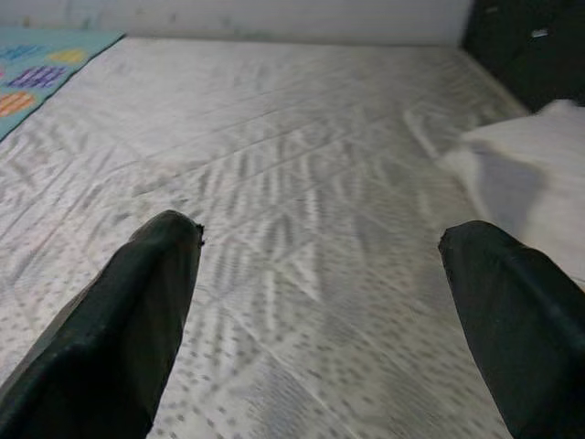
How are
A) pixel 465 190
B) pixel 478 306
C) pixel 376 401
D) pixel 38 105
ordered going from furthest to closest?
pixel 38 105 → pixel 465 190 → pixel 376 401 → pixel 478 306

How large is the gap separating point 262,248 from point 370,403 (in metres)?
0.267

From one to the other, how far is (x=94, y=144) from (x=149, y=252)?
840mm

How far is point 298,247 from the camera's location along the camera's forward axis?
0.586m

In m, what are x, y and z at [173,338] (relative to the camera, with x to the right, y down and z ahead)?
(-0.027, 0.028, 0.084)

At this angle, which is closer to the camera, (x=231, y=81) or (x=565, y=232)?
(x=565, y=232)

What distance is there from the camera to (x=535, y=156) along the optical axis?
0.564m

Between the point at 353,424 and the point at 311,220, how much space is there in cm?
32.2

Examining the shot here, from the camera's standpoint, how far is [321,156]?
783mm

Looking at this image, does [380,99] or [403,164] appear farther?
[380,99]

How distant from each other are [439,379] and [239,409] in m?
0.232

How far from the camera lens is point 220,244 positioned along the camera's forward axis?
1.916ft

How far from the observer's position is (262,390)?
0.418m

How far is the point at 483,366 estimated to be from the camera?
8.5 cm

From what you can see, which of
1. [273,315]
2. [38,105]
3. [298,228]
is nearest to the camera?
[273,315]

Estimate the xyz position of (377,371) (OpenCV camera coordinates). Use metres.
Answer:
(0.099, 0.183, 0.438)

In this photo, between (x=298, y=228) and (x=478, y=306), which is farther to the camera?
(x=298, y=228)

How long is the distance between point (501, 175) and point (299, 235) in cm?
33.8

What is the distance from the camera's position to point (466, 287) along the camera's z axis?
0.091 metres

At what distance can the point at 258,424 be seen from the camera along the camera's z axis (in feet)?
1.282

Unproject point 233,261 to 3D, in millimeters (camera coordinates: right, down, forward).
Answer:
(-90, 68, 560)

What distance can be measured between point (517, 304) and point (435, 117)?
96.4cm

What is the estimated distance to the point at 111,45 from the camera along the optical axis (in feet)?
4.122
